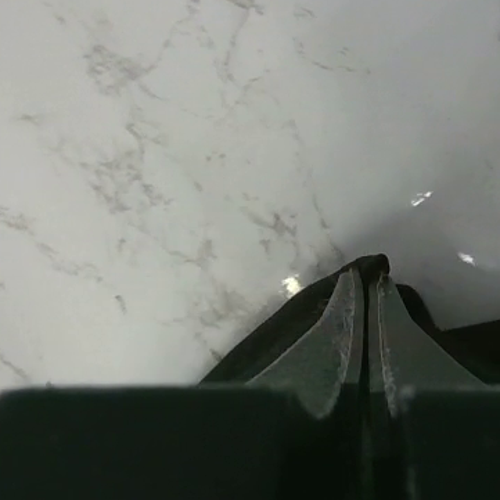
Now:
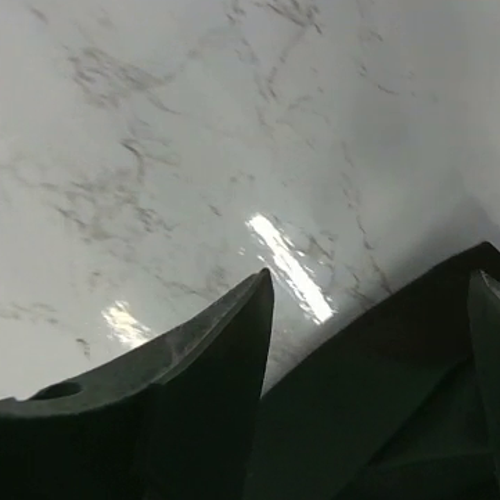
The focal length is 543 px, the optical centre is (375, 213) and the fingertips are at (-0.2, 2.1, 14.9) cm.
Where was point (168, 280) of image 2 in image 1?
[171, 249]
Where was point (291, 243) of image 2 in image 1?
[259, 218]
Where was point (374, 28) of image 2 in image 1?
[305, 4]
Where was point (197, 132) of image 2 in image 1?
[177, 115]
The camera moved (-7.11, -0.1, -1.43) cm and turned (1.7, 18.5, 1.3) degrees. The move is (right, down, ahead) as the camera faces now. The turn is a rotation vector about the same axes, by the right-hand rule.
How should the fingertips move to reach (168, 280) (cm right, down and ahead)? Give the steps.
Same point in image 1: (171, 249)
Lens distortion: small
With the camera's turn undone = (171, 249) rotated by (-1.7, -18.5, -1.3) degrees = (-66, 282)
Shift in x = -66 - 168 = -234 px
Pixels from centre = -66 - 375 = -441 px
Depth = (focal length * move right - pixels from centre * move ahead) / shift = (543 * (-7.11) - (-441) * (-1.43)) / (-234) = (-3860.73 - 630.63) / (-234) = -4491.36 / (-234) = 19.2 cm
Right of the camera = (x - centre x) * depth / focal length = (168 - 375) * 19.2 / 543 = -7.3 cm
Down from the camera = (y - centre y) * depth / focal length = (280 - 213) * 19.2 / 543 = 2.4 cm
From the fingertips = (right, down, depth) - fingertips = (-7.3, 2.4, 19.2) - (-0.2, 2.1, 14.9) = (-7.1, 0.3, 4.3) cm
If I closed now, would that point be between the fingertips? no
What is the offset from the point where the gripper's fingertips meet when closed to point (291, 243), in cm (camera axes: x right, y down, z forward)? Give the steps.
Same point in image 1: (259, 218)
Lens distortion: small
With the camera's turn undone = (259, 218) rotated by (-1.7, -18.5, -1.3) degrees = (55, 241)
Shift in x = 55 - 291 = -236 px
Pixels from centre = 55 - 375 = -320 px
Depth = (focal length * move right - pixels from centre * move ahead) / shift = (543 * (-7.11) - (-320) * (-1.43)) / (-236) = (-3860.73 - 457.6) / (-236) = -4318.33 / (-236) = 18.3 cm
Right of the camera = (x - centre x) * depth / focal length = (291 - 375) * 18.3 / 543 = -2.8 cm
Down from the camera = (y - centre y) * depth / focal length = (243 - 213) * 18.3 / 543 = 1.0 cm
From the fingertips = (right, down, depth) - fingertips = (-2.8, 1.0, 18.3) - (-0.2, 2.1, 14.9) = (-2.6, -1.1, 3.4) cm
If I closed now, would that point be between the fingertips? no
